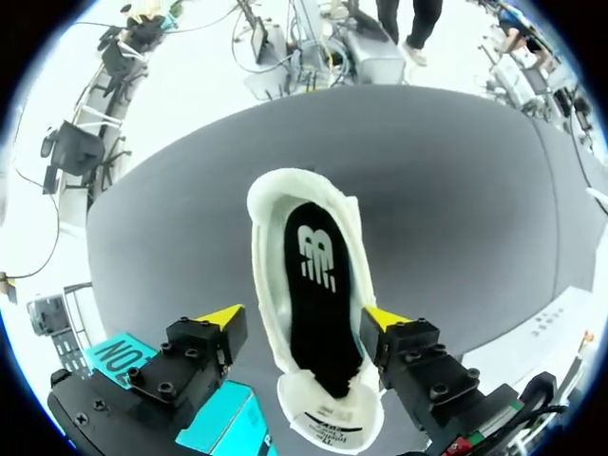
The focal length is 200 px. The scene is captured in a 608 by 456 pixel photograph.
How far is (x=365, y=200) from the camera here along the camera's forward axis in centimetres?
20.2

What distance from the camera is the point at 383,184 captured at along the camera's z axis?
0.20m

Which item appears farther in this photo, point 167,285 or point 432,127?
point 167,285

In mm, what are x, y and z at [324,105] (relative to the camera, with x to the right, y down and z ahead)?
(23, -156, 208)

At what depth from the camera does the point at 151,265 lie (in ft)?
0.88

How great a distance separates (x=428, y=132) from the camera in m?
0.18

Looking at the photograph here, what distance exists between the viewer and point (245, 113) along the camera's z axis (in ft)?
0.75

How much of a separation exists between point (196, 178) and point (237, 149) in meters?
0.07

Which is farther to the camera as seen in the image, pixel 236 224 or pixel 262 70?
pixel 262 70

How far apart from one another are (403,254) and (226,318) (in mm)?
179

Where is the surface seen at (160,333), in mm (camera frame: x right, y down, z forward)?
(-278, 191, 272)

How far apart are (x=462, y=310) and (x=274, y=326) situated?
22.3 centimetres

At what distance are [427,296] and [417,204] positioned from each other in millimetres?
104

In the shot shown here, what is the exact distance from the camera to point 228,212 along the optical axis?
0.763 feet

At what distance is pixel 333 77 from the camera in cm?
75.7

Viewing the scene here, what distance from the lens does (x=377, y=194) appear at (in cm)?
19.9

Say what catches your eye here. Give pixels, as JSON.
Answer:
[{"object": "black insole", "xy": [318, 304]}]

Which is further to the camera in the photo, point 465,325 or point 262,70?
point 262,70
